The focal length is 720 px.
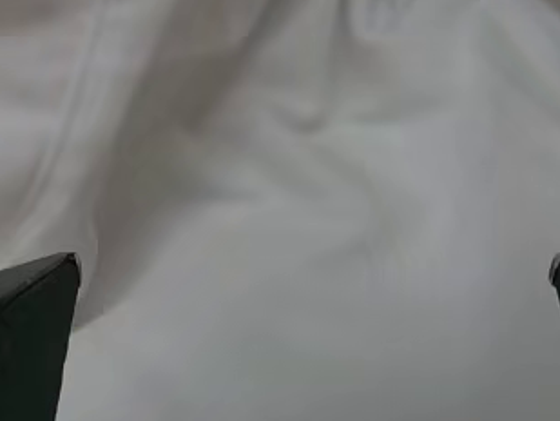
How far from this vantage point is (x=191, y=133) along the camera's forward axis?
21.4cm

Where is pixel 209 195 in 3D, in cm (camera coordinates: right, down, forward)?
(-2.0, -0.4, 20.1)

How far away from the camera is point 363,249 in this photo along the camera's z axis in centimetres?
19.2

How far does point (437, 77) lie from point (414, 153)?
0.034m

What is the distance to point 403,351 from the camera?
0.558 feet

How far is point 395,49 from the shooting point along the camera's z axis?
9.45 inches

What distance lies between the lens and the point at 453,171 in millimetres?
210

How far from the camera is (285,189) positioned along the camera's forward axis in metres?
0.204

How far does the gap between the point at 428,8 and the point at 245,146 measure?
0.091m

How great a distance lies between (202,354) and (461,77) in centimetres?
12.7

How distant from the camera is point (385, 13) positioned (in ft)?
0.823

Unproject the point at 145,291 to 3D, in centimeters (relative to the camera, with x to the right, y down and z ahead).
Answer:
(-3.4, 2.0, 17.7)

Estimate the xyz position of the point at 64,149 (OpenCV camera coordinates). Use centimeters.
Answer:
(-5.9, -1.7, 19.5)

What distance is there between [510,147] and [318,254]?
0.229 feet

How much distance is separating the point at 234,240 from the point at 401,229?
0.045 metres

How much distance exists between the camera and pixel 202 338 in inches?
6.69

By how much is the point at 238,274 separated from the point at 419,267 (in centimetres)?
4.7

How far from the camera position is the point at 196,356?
16.7cm
